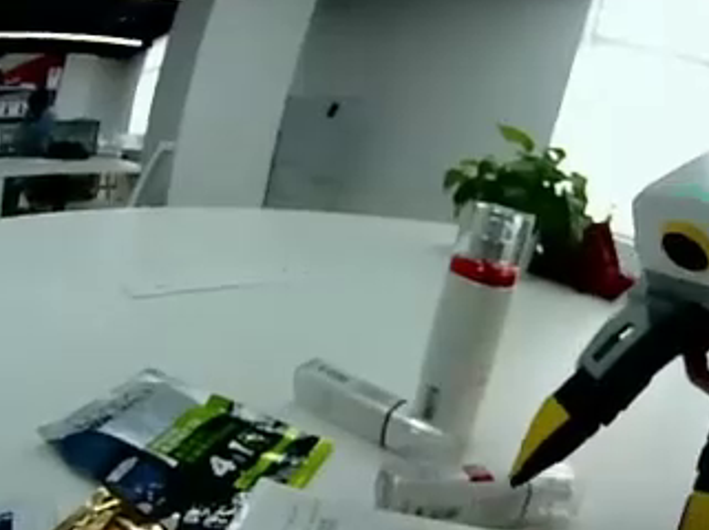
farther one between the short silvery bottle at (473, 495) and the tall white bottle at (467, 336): The tall white bottle
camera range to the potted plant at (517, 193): 102 cm
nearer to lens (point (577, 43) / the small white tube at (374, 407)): The small white tube at (374, 407)
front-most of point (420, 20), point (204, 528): Point (204, 528)
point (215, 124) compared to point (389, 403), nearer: Point (389, 403)
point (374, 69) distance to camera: 331 cm
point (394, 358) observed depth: 44 cm
